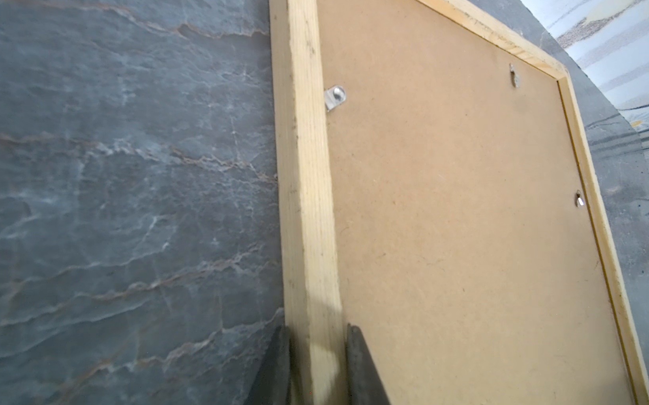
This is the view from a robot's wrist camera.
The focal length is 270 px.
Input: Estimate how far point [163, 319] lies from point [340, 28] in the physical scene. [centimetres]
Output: 13.6 centimetres
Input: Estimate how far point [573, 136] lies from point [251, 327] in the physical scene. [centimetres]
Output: 33.6 centimetres
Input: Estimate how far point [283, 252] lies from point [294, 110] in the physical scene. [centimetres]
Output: 5.1 centimetres
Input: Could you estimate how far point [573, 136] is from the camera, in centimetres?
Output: 26.4 centimetres
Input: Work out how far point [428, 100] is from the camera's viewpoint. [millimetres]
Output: 153 millimetres
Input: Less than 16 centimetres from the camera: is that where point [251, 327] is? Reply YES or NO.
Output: YES
